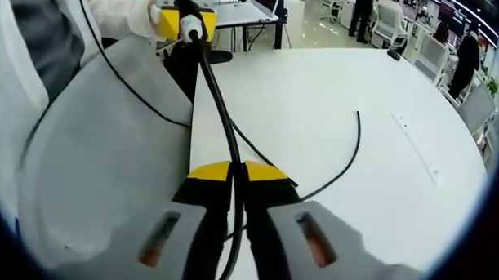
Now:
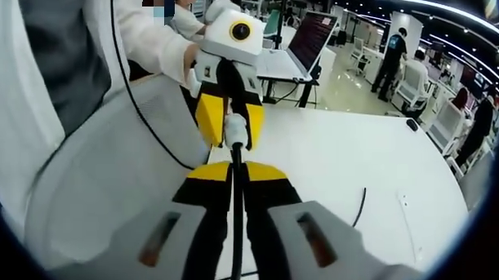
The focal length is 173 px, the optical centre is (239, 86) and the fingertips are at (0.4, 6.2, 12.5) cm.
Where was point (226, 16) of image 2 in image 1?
out of view
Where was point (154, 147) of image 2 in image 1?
[135, 104]
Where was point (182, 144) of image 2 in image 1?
[163, 99]
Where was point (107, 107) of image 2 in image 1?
[84, 69]
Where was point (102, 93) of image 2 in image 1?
[79, 58]
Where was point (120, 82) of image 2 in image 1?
[93, 47]
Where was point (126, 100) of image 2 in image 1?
[101, 61]
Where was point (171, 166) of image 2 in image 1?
[156, 122]
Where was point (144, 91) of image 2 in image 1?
[117, 50]
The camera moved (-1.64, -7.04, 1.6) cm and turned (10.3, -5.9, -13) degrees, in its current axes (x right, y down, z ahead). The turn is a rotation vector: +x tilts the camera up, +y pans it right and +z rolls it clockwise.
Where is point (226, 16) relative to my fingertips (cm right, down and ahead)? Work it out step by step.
Match in image 1: out of view, so can't triangulate
Depth by eye ≈ 20.0 cm
Right of the camera ≈ -1.6 cm
Down from the camera ≈ -8.6 cm
From the fingertips = (right, down, depth) - fingertips = (-1.6, -8.6, 20.0) - (0.4, 6.2, 12.5) = (-2.0, -14.8, 7.5) cm
If I closed now, would that point be between the fingertips? no
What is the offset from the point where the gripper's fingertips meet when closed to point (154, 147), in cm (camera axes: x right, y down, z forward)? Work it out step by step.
Match in image 1: (135, 104)
Lens distortion: too large to triangulate
Depth by eye ≈ 27.5 cm
Right of the camera ≈ -15.6 cm
Down from the camera ≈ 11.2 cm
From the fingertips = (right, down, depth) - fingertips = (-15.6, 11.2, 27.5) - (0.4, 6.2, 12.5) = (-16.0, 5.0, 15.0) cm
If I closed now, would that point be between the fingertips? no
